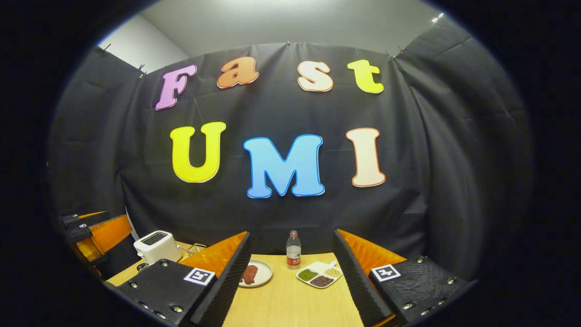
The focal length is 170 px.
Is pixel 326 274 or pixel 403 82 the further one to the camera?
pixel 403 82

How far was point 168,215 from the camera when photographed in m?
0.635

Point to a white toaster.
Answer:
(157,246)

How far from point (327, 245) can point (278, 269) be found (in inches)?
10.72

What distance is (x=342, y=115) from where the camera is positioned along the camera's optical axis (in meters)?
0.737

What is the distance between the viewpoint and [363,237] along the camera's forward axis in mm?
678

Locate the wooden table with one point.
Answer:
(287, 305)

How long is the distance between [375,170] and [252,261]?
0.742 meters

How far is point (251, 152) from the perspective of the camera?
0.720 m

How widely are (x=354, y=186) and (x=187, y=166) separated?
0.782 metres

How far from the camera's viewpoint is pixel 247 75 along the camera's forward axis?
0.740m

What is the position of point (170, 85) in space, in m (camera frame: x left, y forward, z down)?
(0.712, 0.676, -0.538)

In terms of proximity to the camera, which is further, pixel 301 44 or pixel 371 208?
pixel 301 44

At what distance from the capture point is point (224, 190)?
704mm

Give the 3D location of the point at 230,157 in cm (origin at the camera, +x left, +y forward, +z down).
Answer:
(27.5, 71.6, -3.0)

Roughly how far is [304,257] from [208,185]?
23.63 inches

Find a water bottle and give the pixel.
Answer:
(293, 250)

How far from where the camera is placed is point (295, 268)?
563 mm

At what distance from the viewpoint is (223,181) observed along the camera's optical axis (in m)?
0.706
